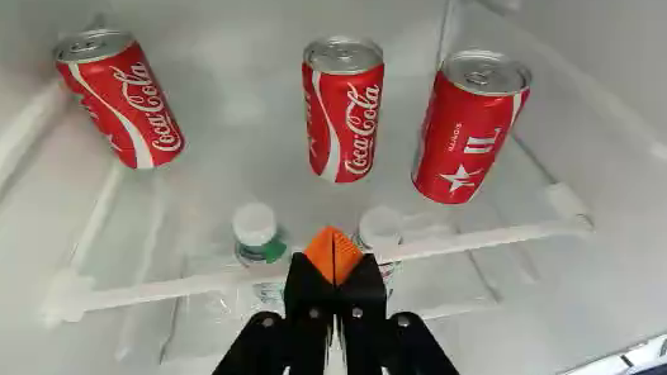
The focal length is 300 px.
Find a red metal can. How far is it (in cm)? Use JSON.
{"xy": [343, 69], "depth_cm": 19.8}
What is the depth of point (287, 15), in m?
0.334
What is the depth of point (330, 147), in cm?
23.9
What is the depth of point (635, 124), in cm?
19.4
